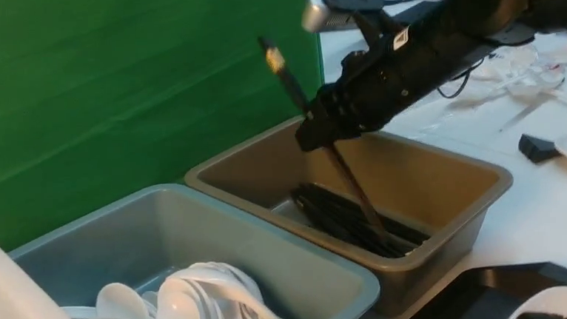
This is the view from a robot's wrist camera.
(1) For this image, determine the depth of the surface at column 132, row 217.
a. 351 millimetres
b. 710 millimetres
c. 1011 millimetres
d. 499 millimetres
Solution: b
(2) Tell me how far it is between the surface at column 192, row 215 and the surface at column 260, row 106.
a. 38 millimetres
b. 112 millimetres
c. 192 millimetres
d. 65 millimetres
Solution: c
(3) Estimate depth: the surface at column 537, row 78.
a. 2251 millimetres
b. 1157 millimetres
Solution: b
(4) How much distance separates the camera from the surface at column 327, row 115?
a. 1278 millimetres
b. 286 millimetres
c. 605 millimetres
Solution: c
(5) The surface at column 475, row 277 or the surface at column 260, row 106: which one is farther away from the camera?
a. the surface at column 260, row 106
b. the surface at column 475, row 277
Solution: a
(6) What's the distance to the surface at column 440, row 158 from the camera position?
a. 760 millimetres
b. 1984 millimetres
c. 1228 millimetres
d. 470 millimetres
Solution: a
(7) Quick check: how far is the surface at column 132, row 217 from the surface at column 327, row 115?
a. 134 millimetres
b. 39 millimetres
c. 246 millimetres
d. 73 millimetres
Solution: c
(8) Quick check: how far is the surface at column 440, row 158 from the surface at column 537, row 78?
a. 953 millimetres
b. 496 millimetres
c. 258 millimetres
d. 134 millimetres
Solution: b
